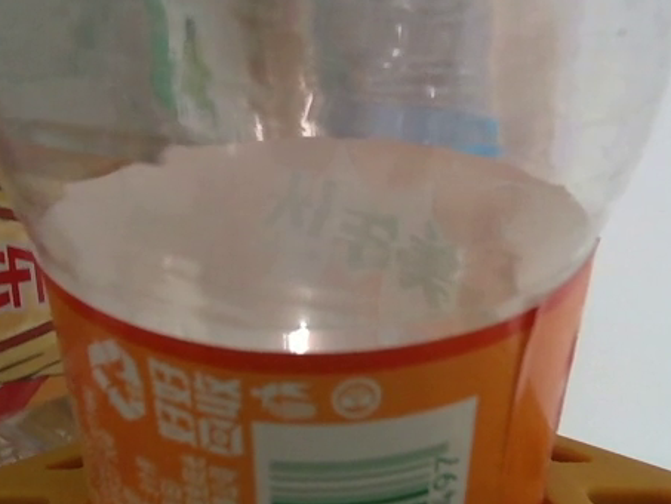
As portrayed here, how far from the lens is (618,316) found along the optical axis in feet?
1.374

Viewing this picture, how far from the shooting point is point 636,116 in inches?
13.76

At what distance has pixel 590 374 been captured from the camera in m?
0.454

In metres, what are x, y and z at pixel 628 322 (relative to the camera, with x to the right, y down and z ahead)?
(0.204, 0.049, 0.417)

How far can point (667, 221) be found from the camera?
37.1cm

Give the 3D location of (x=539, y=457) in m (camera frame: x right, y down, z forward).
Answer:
(0.022, 0.023, 0.065)

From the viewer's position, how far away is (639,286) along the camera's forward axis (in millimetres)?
400

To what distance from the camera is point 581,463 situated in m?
0.078

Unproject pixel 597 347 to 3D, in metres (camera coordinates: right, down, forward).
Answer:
(0.193, 0.070, 0.440)

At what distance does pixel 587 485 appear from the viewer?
0.073 meters

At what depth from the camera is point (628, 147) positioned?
356 millimetres

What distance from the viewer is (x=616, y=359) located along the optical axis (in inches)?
17.17
